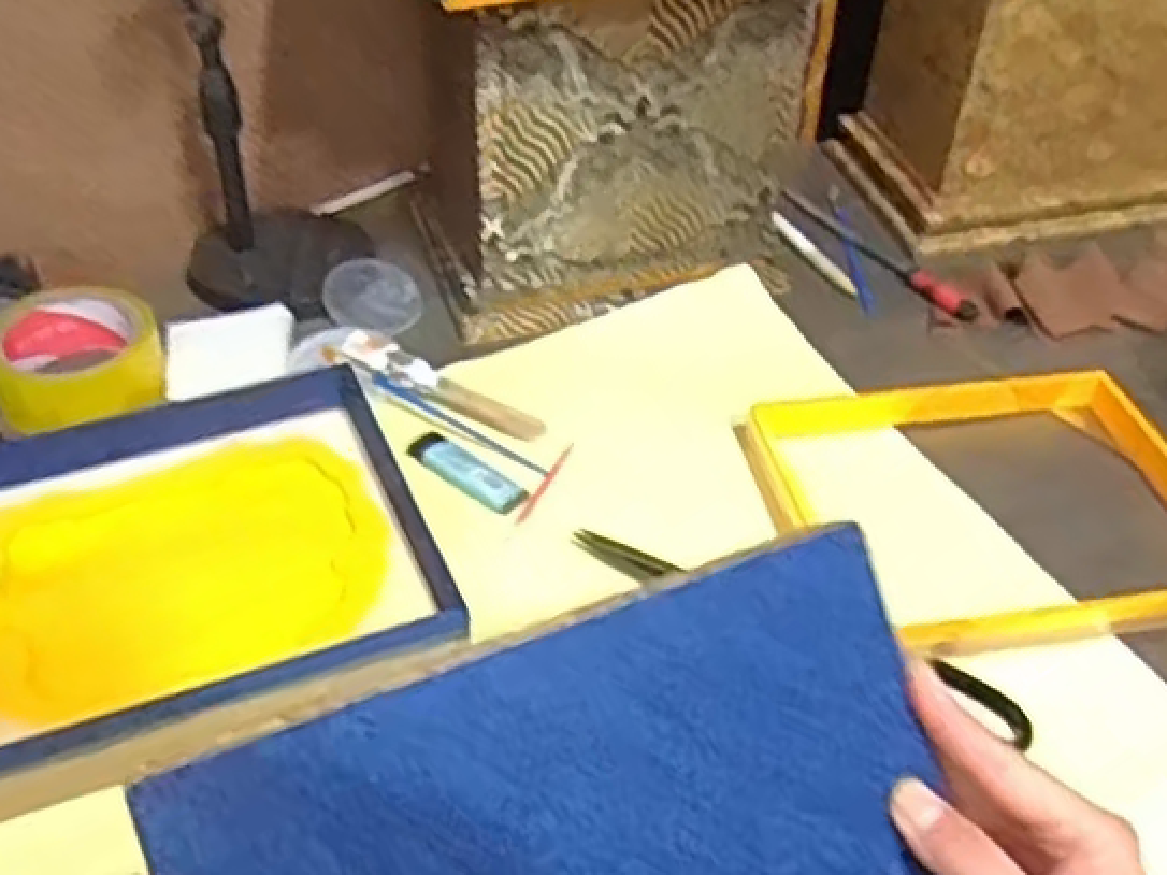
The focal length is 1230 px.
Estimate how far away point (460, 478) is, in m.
0.71
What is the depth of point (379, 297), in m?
0.82
